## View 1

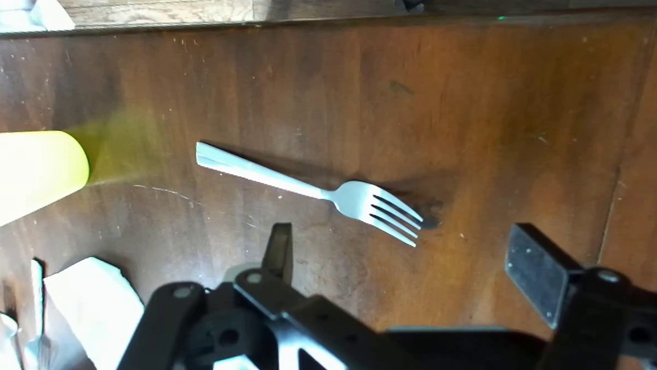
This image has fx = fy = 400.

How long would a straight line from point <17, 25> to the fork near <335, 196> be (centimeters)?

183.2 cm

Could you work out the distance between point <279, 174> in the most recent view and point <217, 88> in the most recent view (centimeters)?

7.8 cm

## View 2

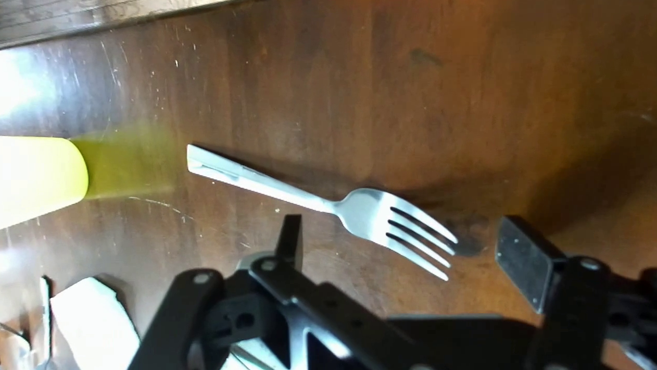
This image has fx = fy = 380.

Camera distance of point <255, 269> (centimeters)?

11.4 cm

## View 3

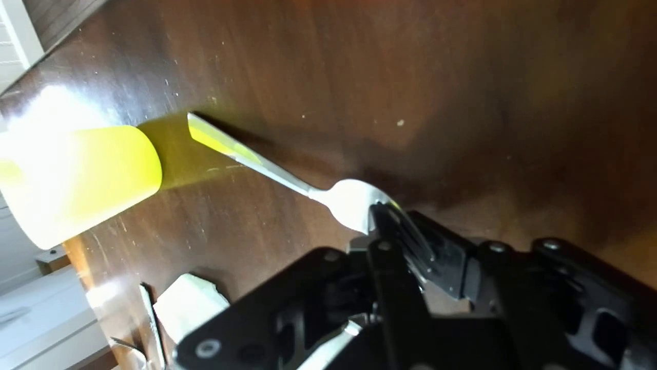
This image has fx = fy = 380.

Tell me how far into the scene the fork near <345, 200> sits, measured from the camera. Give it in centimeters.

18.9 cm

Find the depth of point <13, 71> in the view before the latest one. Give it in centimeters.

36.3 cm

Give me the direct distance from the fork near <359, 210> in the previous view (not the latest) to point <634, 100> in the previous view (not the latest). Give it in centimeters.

11.9 cm

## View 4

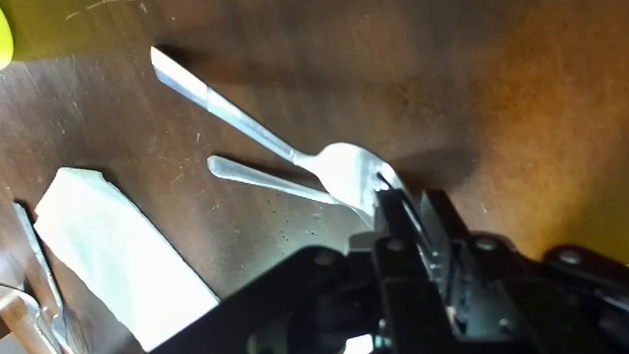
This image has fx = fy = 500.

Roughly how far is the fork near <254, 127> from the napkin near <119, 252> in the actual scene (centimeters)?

19.0 cm

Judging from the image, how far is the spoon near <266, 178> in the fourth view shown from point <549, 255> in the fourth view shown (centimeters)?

17.0 cm

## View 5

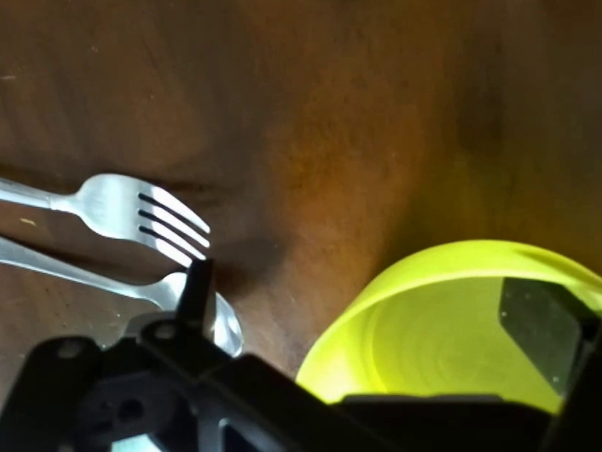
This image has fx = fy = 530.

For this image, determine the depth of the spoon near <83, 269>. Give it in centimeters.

23.1 cm

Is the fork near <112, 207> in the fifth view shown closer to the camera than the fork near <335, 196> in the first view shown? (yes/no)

Yes

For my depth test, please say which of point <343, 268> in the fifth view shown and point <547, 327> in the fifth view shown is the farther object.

Point <343, 268> in the fifth view shown

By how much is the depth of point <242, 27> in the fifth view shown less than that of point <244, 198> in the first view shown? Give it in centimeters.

14.3 cm

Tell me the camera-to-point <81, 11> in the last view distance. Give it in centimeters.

18.3 cm

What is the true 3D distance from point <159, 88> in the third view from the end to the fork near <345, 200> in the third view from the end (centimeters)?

16.1 cm

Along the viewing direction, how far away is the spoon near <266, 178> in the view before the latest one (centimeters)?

27.0 cm

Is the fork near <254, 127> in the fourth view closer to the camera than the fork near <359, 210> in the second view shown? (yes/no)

No

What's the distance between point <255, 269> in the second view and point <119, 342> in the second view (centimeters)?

32.9 cm

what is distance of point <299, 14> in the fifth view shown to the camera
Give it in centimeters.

16.8 cm

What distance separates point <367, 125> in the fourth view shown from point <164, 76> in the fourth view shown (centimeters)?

11.3 cm

